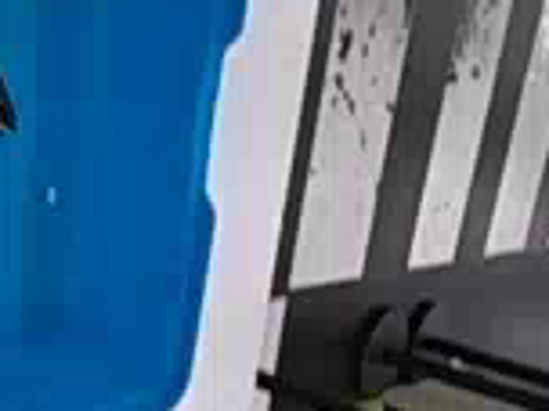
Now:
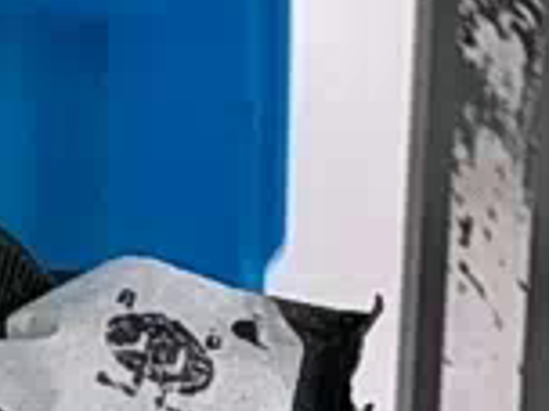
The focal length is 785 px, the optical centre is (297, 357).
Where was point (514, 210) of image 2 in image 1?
[393, 31]
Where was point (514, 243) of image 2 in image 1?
[388, 64]
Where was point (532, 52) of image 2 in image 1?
out of view
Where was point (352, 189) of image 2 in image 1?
out of view
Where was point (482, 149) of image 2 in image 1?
out of view
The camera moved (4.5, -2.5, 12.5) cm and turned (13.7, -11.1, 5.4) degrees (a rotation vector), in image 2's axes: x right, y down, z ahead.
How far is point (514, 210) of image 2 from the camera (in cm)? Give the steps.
In image 1: (393, 31)
Lens distortion: small
With the camera's turn undone = (393, 31) rotated by (-13.7, 11.1, -5.4) degrees = (519, 213)
Shift in x = 519 - 514 = 5 px, too small to triangulate
Depth ~ 209.4 cm
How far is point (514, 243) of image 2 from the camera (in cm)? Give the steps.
In image 1: (388, 64)
Lens distortion: small
With the camera's turn undone = (388, 64) rotated by (-13.7, 11.1, -5.4) degrees = (519, 243)
Shift in x = 519 - 514 = 5 px, too small to triangulate
Depth ~ 211.0 cm
